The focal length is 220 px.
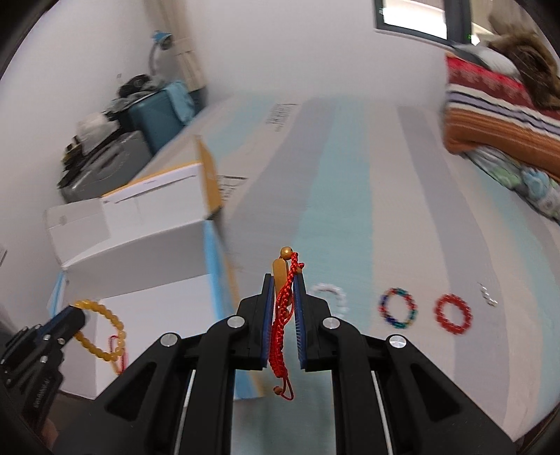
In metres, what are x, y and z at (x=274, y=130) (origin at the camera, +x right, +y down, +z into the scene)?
(-0.043, -0.376, 0.778)

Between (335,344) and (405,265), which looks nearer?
(335,344)

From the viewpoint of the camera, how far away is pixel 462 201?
1.441 feet

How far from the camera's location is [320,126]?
30.09 inches

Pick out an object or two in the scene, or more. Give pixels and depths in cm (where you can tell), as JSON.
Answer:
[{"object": "striped bed", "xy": [350, 182], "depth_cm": 51.8}, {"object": "red cord bracelet", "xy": [282, 326]}, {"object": "white bead bracelet", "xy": [333, 294]}]

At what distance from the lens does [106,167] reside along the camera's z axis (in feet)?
2.036

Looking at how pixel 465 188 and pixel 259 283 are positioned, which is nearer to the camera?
pixel 259 283

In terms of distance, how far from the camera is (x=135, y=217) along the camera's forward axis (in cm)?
45.8

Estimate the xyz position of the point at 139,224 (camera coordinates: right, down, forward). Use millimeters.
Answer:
(-379, -7, 464)

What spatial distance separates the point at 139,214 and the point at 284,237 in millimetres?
379

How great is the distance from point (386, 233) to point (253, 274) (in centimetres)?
26.4

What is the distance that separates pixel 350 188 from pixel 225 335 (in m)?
0.489

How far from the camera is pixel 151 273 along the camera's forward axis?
317 mm

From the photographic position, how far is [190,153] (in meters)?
0.726

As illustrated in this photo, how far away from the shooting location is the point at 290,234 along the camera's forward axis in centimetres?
41.2

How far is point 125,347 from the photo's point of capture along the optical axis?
0.840 feet

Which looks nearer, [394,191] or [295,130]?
[394,191]

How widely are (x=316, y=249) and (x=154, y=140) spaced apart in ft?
3.059
